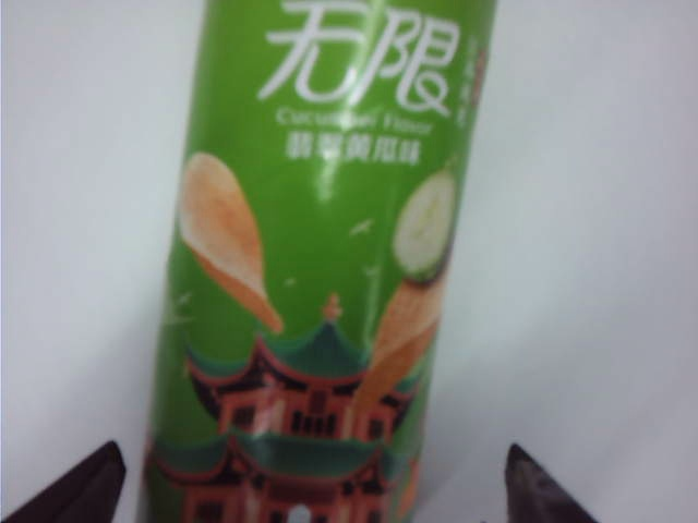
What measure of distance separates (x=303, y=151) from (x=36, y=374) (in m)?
0.124

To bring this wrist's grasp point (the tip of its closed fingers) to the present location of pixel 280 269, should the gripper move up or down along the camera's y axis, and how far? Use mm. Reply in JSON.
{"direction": "up", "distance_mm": 37}

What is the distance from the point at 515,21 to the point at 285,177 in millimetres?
105

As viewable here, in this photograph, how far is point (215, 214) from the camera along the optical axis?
0.289 feet

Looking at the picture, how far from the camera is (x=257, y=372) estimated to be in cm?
8.7

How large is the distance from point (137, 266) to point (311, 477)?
0.305 feet

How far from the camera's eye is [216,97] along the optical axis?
0.089 metres

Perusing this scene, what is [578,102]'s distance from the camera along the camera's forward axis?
15.0cm

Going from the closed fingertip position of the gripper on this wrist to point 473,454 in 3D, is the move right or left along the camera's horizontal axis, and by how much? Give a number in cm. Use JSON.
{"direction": "right", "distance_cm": 4.5}

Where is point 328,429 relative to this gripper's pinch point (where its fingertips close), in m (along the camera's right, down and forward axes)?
(0.004, -0.008, -0.006)

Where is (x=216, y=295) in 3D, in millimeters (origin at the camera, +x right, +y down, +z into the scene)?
(-25, 6, 89)

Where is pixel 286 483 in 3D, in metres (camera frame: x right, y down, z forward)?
(-0.013, 0.039, 0.088)

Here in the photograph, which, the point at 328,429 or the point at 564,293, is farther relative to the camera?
the point at 564,293

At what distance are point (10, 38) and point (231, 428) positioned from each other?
5.59 inches

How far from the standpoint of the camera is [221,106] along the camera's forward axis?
8.8 cm

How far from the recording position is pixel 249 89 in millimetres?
85

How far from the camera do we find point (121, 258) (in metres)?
0.151

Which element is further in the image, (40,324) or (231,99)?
(40,324)

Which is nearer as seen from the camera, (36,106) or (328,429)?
(328,429)

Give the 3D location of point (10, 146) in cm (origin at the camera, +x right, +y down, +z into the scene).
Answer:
(-10.5, -3.5, 15.0)

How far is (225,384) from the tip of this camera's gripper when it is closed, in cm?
2.3

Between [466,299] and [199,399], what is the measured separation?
0.288 feet

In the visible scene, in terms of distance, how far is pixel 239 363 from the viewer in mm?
88

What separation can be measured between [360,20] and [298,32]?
0.010 metres

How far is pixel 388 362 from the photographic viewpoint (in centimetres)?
9.2
